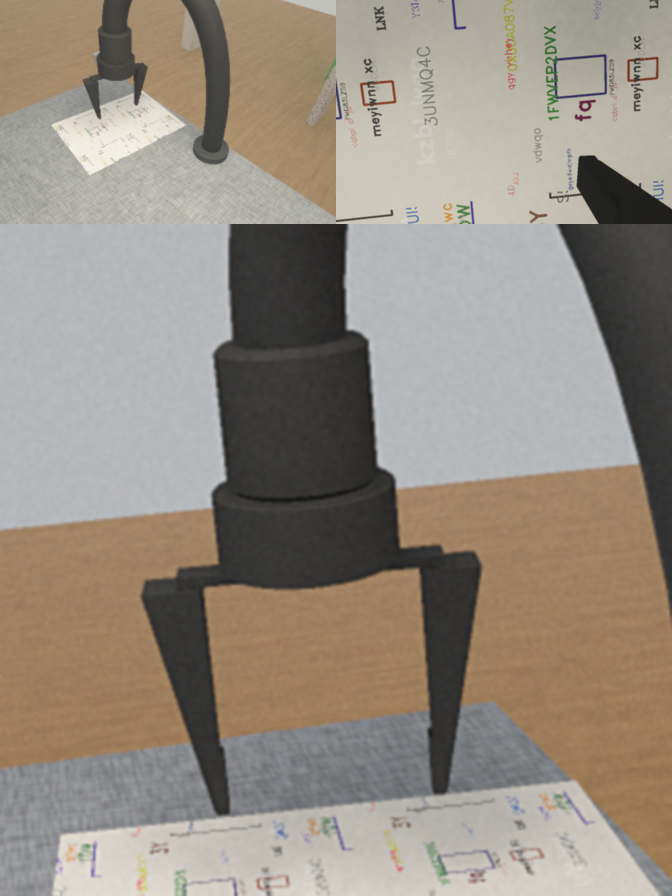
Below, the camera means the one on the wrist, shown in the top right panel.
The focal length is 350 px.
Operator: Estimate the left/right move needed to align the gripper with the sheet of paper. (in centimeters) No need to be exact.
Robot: 2 right
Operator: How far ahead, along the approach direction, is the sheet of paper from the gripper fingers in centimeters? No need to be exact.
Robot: 5
